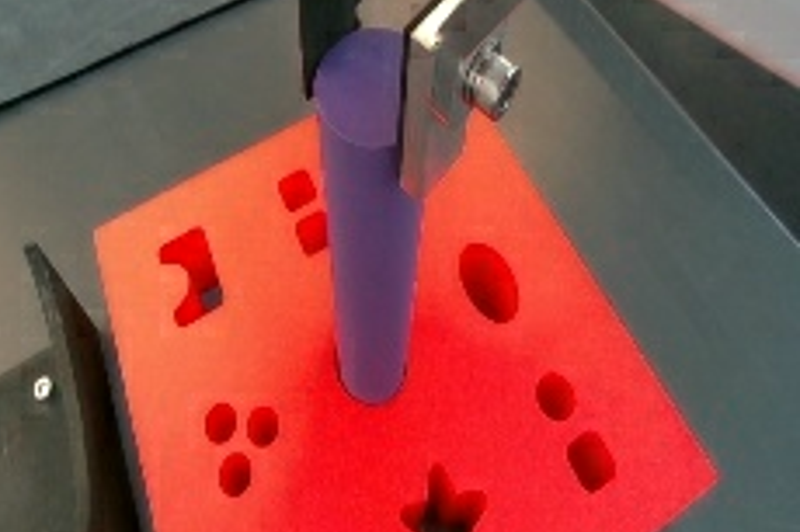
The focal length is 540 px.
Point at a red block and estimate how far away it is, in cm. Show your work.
Pixel: (530, 432)
Edges: (154, 522), (592, 286)
Size in pixels = √((592 − 154)² + (522 − 286)²) = 498 px
Physical size ≈ 22.4 cm
Depth = focal length × physical size / size in pixels = 540 × 22.4 / 498 = 24.3 cm
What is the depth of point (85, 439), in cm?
24.3
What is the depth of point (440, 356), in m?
0.261
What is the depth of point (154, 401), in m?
0.256
